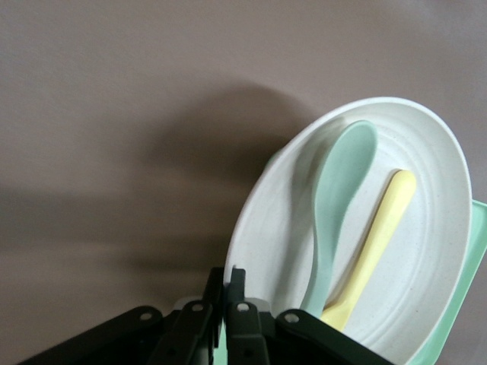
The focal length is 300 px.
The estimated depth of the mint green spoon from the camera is 0.16 m.
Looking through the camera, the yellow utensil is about 0.20 m away.
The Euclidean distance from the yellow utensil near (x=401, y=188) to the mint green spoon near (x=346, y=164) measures 0.06 m.
